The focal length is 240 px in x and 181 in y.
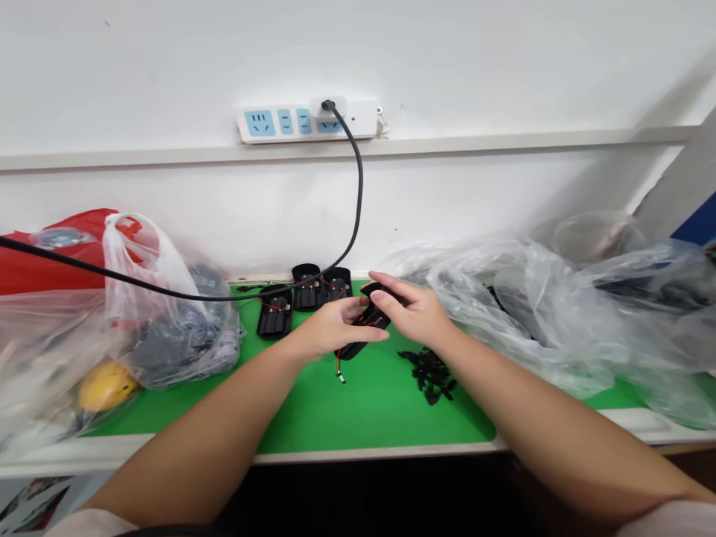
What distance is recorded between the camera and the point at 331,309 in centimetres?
30.0

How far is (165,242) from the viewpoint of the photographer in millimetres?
267

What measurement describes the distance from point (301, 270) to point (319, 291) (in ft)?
0.252

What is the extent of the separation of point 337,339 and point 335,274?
0.273 metres

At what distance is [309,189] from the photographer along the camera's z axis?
398mm

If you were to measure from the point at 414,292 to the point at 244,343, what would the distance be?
302mm

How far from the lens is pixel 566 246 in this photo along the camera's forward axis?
0.486 m

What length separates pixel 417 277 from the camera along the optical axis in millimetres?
486

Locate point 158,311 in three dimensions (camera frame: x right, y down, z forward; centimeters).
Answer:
(-25.3, 7.2, 28.1)

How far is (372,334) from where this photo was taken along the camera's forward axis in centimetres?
27.6

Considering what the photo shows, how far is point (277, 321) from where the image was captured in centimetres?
39.3

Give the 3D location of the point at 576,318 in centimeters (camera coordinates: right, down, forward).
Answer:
(29.4, 8.9, 33.9)

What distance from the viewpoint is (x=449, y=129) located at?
1.170 ft

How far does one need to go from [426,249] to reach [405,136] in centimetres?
25.0

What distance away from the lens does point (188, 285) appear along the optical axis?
0.283 metres

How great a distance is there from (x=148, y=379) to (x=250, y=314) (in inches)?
7.36

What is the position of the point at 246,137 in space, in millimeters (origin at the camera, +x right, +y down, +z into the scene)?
(-150, -233, 306)

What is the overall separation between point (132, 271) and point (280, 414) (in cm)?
29.5
